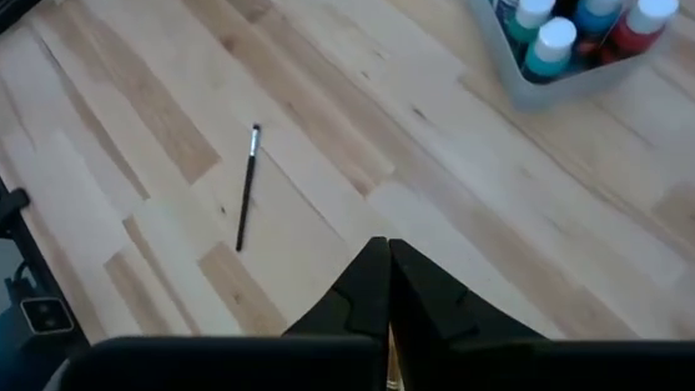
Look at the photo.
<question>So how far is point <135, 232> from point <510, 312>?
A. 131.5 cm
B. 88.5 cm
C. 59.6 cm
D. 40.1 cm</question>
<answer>D</answer>
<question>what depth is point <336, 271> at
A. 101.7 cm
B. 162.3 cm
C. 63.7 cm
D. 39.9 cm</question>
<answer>D</answer>
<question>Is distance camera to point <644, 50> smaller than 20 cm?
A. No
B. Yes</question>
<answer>A</answer>
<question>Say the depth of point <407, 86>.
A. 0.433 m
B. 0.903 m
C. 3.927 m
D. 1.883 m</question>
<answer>A</answer>
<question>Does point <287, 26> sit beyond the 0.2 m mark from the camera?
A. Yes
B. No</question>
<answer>A</answer>
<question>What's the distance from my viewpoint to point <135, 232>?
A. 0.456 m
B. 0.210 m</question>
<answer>A</answer>
